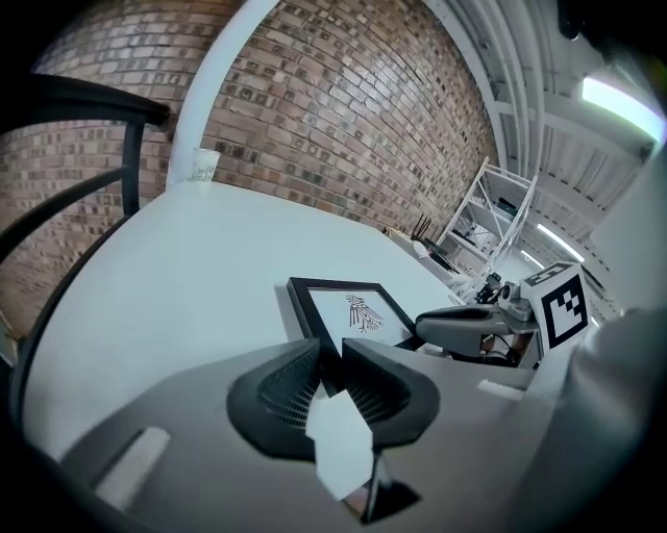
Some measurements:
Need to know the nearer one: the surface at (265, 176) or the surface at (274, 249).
the surface at (274, 249)
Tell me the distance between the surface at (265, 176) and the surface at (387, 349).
793 mm
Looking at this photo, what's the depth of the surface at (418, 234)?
1239 mm
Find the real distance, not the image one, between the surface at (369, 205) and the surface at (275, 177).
606 mm
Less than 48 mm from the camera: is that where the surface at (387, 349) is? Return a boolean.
false
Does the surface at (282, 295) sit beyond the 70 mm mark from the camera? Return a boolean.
true
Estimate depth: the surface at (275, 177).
660 mm
